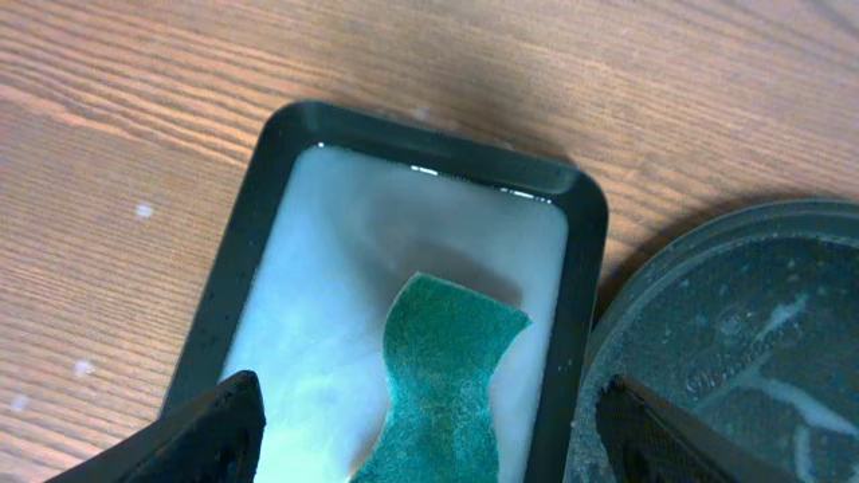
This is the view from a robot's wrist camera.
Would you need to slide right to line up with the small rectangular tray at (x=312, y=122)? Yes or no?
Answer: No
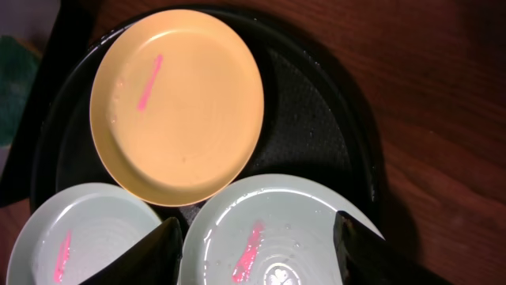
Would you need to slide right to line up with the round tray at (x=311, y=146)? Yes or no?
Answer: Yes
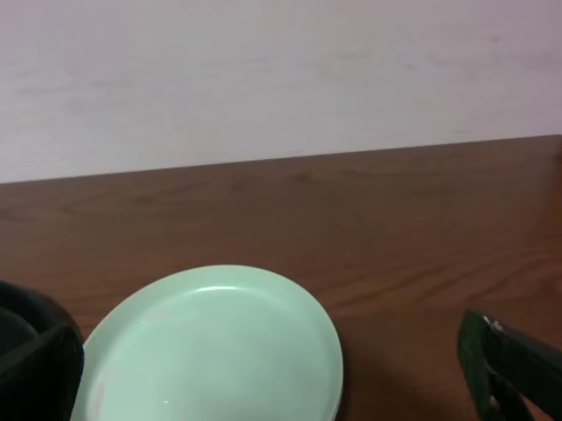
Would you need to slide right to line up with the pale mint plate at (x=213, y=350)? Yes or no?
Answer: No
